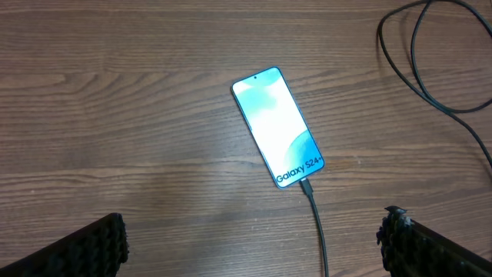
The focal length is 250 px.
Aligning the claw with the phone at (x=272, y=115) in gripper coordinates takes 3.6 centimeters right and 4.9 centimeters down.
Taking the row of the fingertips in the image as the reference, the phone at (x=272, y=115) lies above it.
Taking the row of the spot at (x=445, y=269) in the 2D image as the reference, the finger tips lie above it.
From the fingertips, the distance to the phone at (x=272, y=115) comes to 25.9 centimeters.
